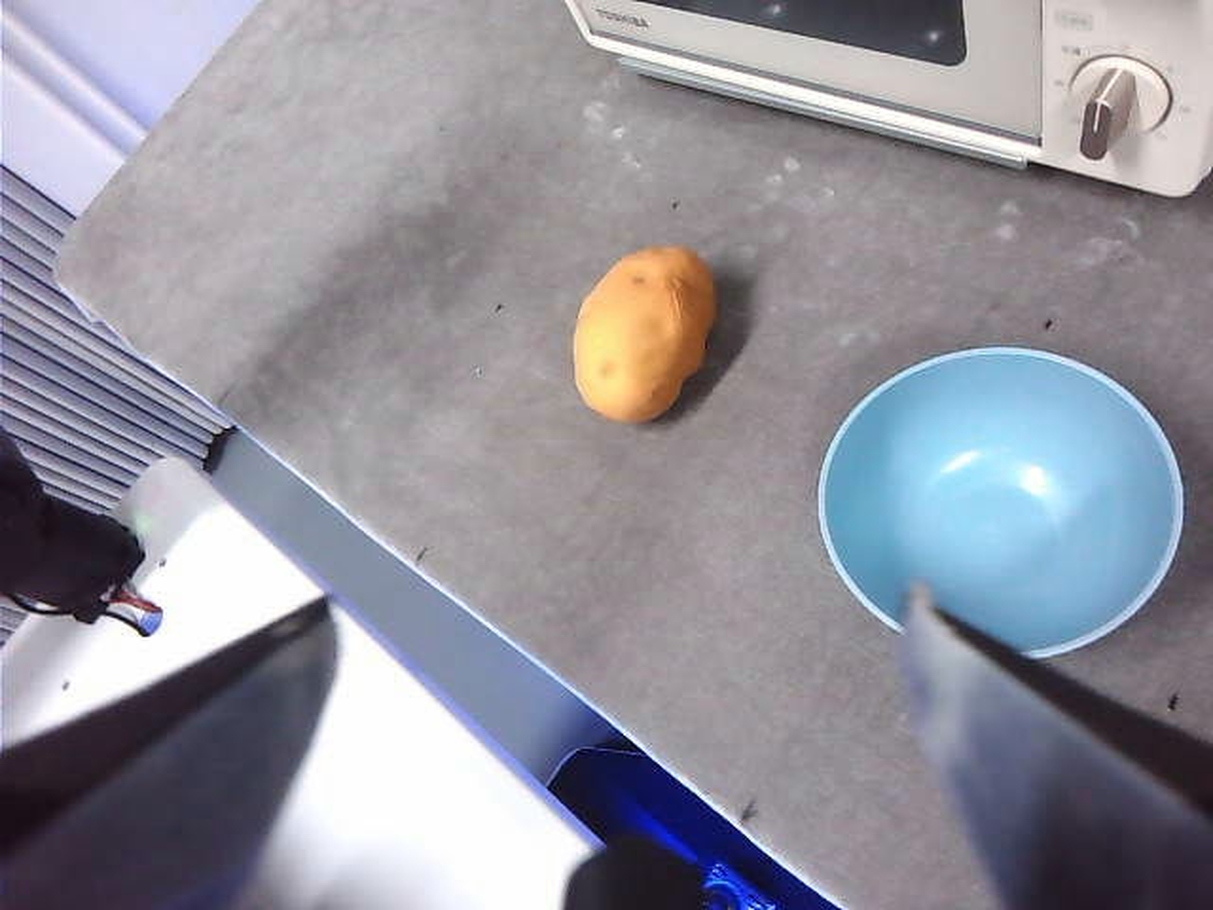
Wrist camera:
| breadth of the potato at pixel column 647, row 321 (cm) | 7 |
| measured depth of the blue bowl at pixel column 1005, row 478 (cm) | 36 |
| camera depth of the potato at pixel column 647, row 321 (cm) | 41 |
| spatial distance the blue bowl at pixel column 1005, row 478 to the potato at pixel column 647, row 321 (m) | 0.17 |
